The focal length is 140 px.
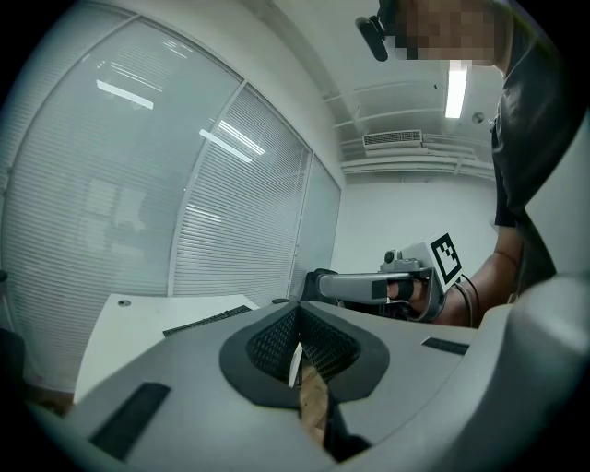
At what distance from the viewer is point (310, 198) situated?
1535 mm

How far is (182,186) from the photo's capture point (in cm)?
60.0

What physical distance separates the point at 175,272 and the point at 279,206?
0.903 metres

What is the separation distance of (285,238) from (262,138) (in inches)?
34.53

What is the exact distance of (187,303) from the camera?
575 mm

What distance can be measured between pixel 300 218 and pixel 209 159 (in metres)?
0.966

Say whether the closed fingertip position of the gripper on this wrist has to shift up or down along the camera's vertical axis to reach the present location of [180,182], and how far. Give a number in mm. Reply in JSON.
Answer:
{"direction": "up", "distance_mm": 331}

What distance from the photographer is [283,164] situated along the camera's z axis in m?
1.172

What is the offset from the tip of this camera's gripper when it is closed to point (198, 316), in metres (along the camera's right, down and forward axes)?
(-0.460, 0.327, 0.407)

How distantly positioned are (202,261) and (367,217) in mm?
2210

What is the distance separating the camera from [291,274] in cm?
139.2

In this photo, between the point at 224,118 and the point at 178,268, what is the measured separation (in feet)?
3.198

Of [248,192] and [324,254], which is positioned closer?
[248,192]

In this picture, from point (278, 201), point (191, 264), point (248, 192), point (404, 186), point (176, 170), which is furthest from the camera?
point (404, 186)

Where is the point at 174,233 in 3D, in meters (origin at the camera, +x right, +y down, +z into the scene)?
(-0.624, -0.008, 0.585)

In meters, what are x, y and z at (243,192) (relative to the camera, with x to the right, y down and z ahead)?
(-0.360, -0.300, 0.908)

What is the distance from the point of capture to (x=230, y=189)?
0.834 meters

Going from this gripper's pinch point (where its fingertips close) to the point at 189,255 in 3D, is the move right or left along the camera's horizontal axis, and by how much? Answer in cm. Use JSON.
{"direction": "left", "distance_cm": 60.9}

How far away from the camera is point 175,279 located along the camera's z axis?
0.612 m

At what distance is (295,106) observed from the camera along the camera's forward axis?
1.157 metres

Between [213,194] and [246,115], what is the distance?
658 millimetres

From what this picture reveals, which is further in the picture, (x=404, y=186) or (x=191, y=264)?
(x=404, y=186)

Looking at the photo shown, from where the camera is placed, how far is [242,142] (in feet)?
2.751

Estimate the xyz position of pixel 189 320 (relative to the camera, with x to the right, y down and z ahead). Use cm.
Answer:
(-46.5, 37.3, 46.5)

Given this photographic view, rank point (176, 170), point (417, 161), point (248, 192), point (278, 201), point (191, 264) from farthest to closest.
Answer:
point (417, 161)
point (278, 201)
point (248, 192)
point (191, 264)
point (176, 170)

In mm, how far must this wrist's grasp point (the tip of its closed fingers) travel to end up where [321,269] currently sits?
1478

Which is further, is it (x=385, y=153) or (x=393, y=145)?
(x=385, y=153)
